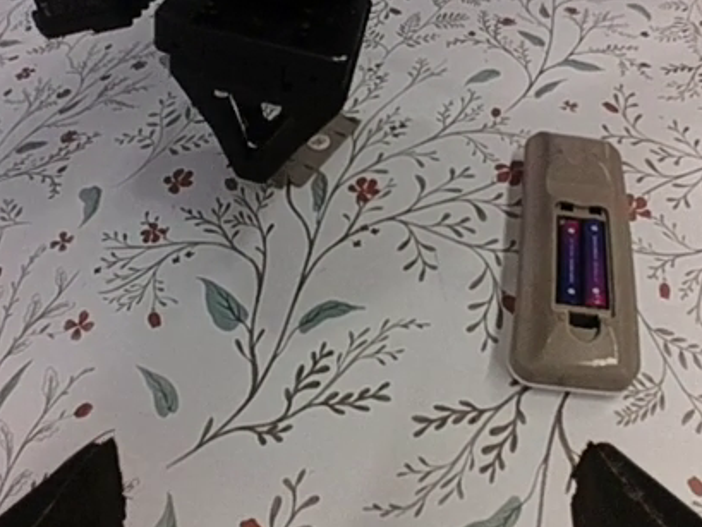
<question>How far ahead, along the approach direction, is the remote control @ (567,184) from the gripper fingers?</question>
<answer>15.7 centimetres</answer>
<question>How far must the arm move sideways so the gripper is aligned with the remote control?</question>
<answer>9.5 centimetres right</answer>
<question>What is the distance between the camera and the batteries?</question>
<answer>21.6 centimetres</answer>
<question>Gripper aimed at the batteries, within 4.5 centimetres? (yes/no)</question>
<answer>no</answer>
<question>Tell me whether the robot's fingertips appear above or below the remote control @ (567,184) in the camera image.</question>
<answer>below</answer>
